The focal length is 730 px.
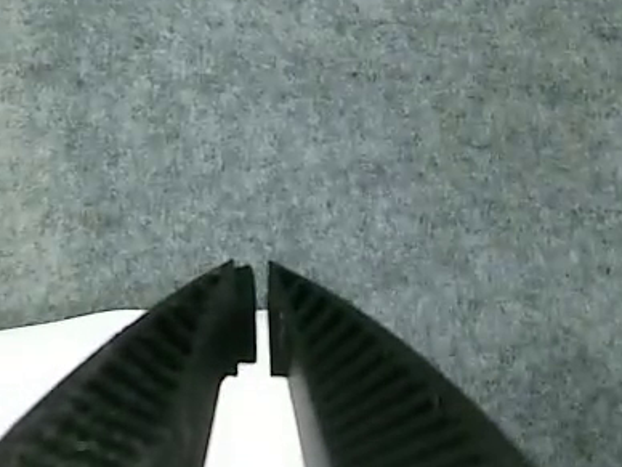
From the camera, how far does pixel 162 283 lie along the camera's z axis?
0.232m

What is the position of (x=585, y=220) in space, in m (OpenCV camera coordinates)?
(0.089, -0.004, 0.239)

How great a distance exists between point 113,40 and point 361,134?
89 millimetres

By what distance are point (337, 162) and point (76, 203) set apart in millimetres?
85

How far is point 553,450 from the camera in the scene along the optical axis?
233 mm

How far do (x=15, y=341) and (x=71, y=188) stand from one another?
0.050 metres

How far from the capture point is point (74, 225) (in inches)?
9.15

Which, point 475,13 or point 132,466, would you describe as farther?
point 475,13

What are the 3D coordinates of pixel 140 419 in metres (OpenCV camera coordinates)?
(-0.021, 0.023, 0.094)

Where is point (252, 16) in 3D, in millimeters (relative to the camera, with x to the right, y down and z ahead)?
(-20, -73, 241)

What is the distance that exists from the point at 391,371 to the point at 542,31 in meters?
0.178

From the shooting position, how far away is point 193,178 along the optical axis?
0.235 meters

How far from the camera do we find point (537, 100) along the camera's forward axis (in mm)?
242

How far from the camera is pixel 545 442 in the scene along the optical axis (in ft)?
0.766

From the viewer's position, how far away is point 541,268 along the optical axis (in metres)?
0.237

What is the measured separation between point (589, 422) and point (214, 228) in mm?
132

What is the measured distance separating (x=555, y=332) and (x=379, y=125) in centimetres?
8.6

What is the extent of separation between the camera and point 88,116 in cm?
23.6

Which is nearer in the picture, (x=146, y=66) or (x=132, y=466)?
(x=132, y=466)

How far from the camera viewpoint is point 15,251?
231mm
